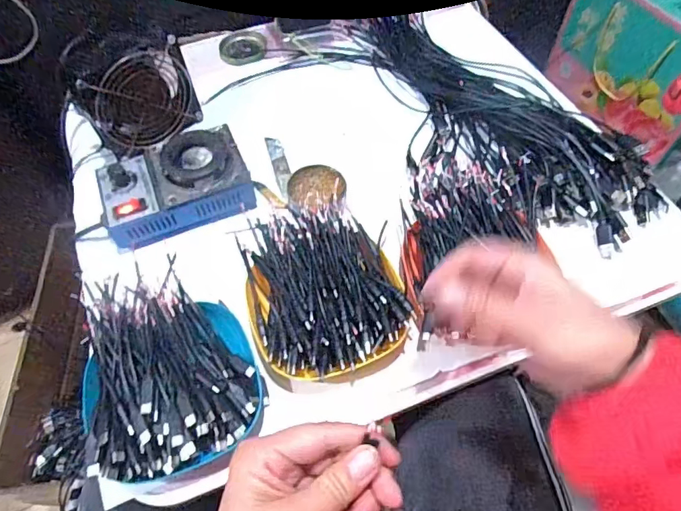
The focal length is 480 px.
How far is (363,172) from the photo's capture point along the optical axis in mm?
541

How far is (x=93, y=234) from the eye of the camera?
502 mm

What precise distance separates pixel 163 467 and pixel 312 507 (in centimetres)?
17.0

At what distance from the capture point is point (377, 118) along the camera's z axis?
1.952 feet

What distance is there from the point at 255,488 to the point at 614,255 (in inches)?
16.21

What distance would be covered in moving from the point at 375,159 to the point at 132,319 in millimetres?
311

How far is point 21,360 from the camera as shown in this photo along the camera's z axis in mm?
712

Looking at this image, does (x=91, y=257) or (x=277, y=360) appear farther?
(x=91, y=257)

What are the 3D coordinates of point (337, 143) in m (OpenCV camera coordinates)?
(-0.004, -0.135, 0.574)

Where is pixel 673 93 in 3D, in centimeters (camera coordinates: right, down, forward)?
(30.4, -14.8, 43.7)

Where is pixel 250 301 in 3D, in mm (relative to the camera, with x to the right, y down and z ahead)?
(-81, 41, 430)

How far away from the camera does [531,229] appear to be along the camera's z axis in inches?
17.74

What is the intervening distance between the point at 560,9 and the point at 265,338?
0.915 meters

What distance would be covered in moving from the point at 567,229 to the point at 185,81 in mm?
457

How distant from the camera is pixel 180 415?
0.354m

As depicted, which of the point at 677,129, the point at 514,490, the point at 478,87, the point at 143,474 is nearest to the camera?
the point at 143,474

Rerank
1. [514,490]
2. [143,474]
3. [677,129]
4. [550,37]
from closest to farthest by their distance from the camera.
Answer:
1. [143,474]
2. [514,490]
3. [677,129]
4. [550,37]

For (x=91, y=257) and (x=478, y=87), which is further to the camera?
(x=478, y=87)

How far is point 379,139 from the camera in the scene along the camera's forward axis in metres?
0.575

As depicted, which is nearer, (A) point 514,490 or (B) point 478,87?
(A) point 514,490

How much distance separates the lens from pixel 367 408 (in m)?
0.406

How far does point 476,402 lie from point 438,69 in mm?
415

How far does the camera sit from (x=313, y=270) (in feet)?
1.409
